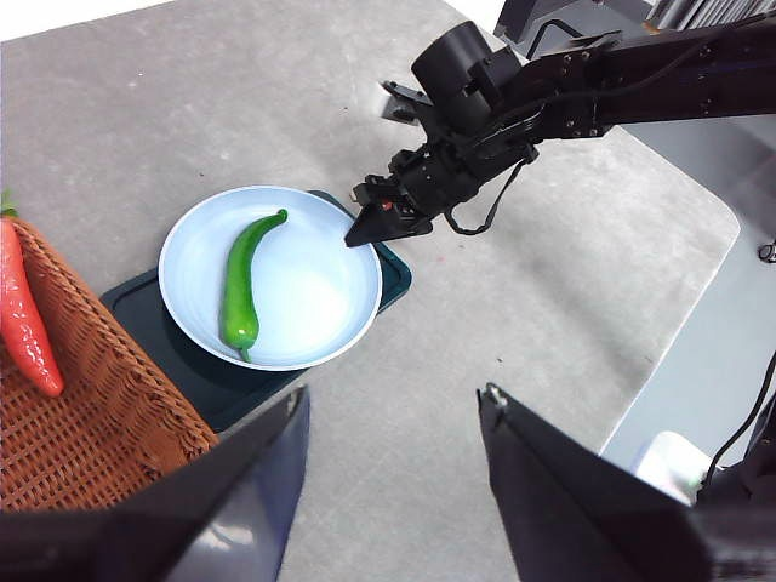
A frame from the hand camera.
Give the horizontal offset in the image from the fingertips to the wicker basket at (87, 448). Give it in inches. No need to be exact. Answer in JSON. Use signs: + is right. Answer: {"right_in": -9}
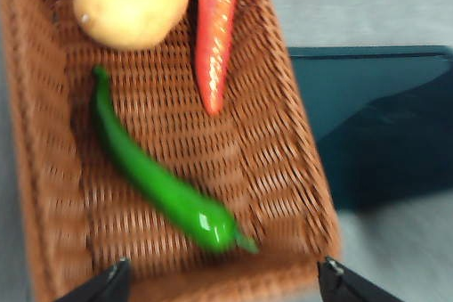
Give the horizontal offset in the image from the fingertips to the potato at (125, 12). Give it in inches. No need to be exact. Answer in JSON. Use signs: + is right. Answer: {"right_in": -3}
